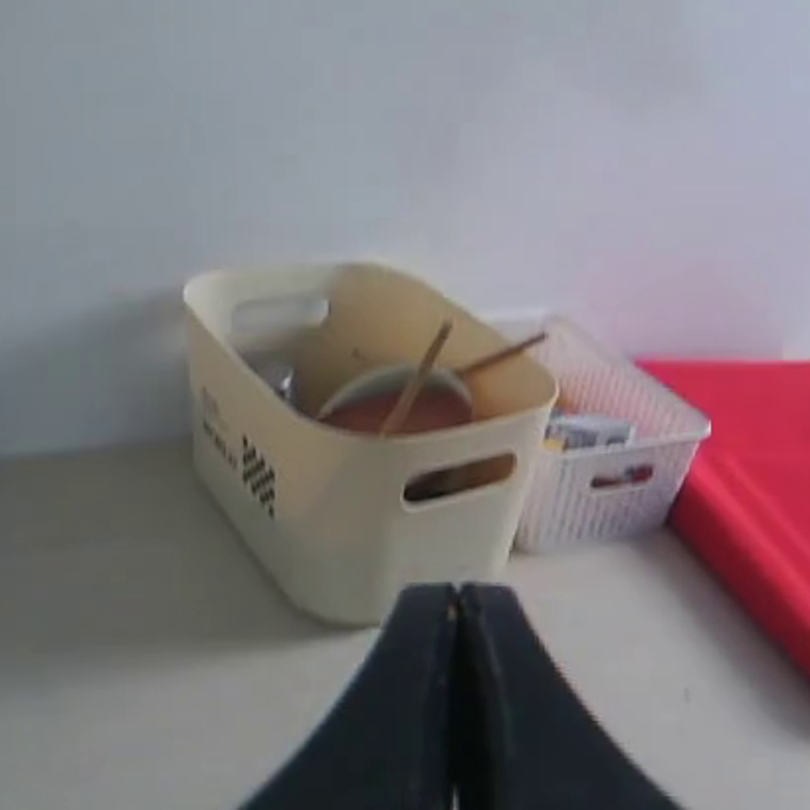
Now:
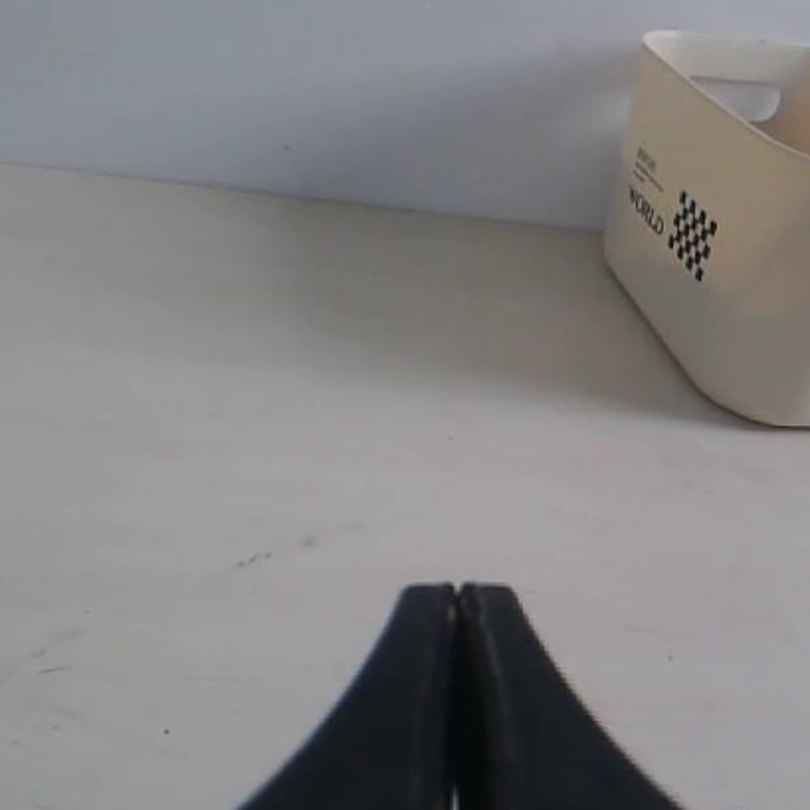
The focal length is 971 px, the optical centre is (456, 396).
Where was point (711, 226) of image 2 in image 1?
[271, 472]
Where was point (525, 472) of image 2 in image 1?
[135, 766]
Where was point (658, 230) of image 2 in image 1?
[233, 464]
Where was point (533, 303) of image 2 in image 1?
[132, 550]
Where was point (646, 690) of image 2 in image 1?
out of view
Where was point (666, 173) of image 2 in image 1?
[228, 416]
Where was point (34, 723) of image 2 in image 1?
out of view
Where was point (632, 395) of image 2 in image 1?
[235, 633]
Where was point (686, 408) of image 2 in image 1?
[286, 633]
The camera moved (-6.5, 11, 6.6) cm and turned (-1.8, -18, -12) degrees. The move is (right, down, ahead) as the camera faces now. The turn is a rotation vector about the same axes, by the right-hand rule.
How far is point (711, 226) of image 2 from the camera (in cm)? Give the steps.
In image 1: (271, 472)
Lens distortion: small
With the camera's turn undone = (271, 472) rotated by (1.8, 18, 12) degrees = (568, 433)
Disparity in y = 433 - 226 = 207 px
Pixels from centre = 433 - 396 = 37 px
Depth = (focal length * move down - pixels from centre * move ahead) / disparity = (971 * 11 - 37 * 6.6) / 207 = (10681 - 244.2) / 207 = 10436.8 / 207 = 50.4 cm
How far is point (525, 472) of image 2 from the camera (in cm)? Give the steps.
In image 1: (135, 766)
Lens distortion: small
With the camera's turn undone = (135, 766) rotated by (1.8, 18, 12) degrees = (390, 672)
Disparity in y = 672 - 472 = 200 px
Pixels from centre = 672 - 396 = 276 px
Depth = (focal length * move down - pixels from centre * move ahead) / disparity = (971 * 11 - 276 * 6.6) / 200 = (10681 - 1821.6) / 200 = 8859.4 / 200 = 44.3 cm
